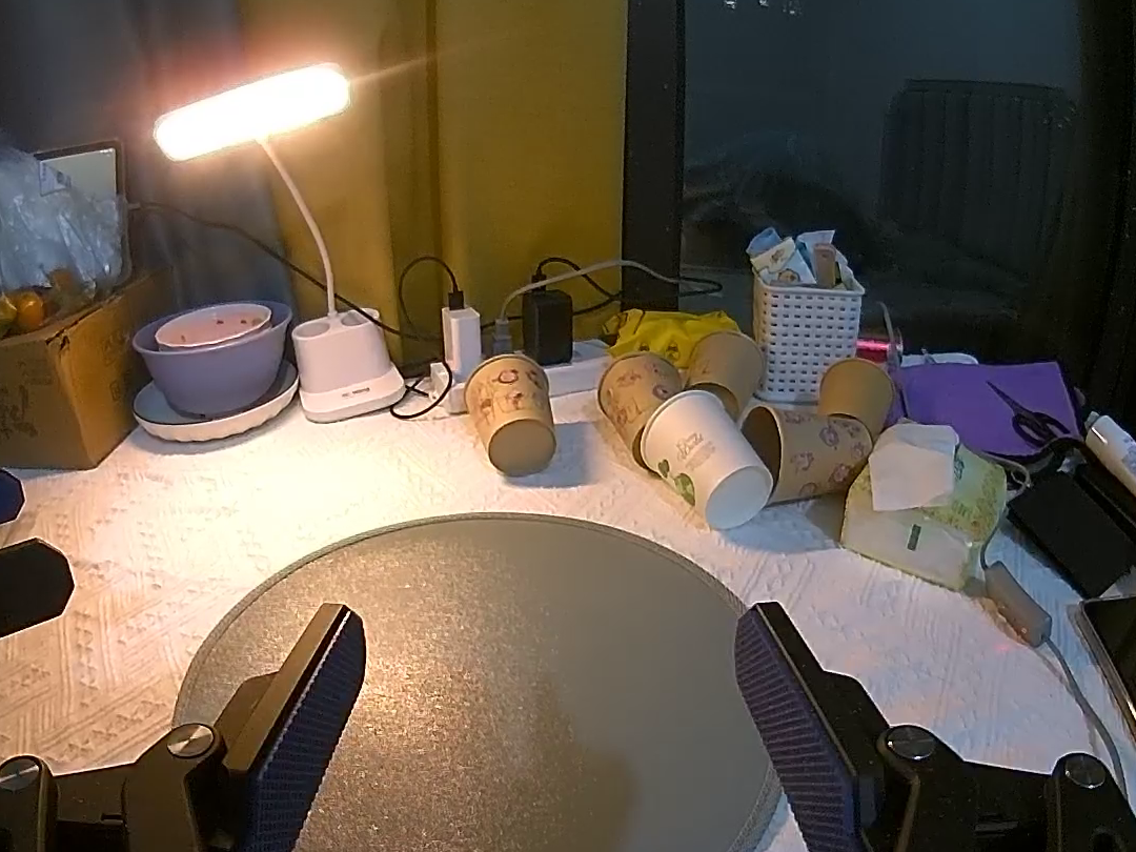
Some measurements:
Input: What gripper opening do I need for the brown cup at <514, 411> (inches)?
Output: ~2.4 inches
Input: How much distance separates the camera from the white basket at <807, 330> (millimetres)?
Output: ~570 millimetres
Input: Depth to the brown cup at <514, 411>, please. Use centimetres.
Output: ~48.2 centimetres
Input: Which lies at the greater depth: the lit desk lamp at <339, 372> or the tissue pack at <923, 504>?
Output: the lit desk lamp
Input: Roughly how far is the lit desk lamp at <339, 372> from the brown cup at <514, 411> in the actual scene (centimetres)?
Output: ~23.3 centimetres
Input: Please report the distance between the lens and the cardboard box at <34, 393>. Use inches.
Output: ~17.6 inches
